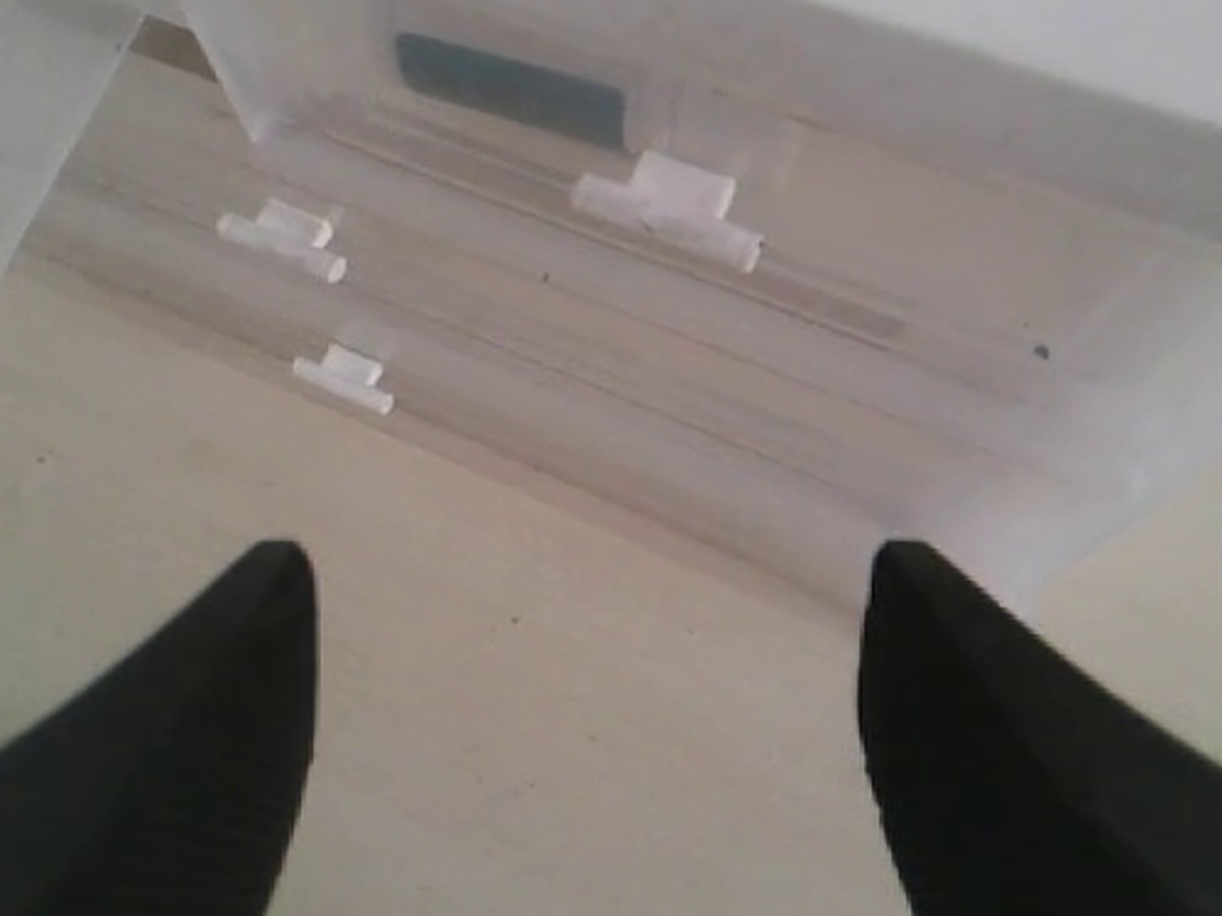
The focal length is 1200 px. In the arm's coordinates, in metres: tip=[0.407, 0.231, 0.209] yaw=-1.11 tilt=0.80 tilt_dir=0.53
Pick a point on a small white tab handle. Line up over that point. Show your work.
Small white tab handle: pixel (674, 204)
Going straight down, the gripper lands at: (632, 779)
Gap right in the image ≈ 0.010 m
Gap up in the image ≈ 0.069 m
Image right, in the arm's axes = (cos(yaw), sin(yaw)) = (cos(-1.11), sin(-1.11)) = (0.445, -0.896)
Image up, in the arm's axes = (-sin(yaw), cos(yaw)) = (0.896, 0.445)
Move = gap right · image right + gap up · image up = 0.010 · (0.445, -0.896) + 0.069 · (0.896, 0.445) = (0.066, 0.022) m
Goal = tip + move = (0.407, 0.231) + (0.066, 0.022) = (0.473, 0.253) m
Distance to move = √(0.066² + 0.022²) = 0.070 m
Lined up already (within 0.02 m)? 0.070 ≥ 0.02, so no
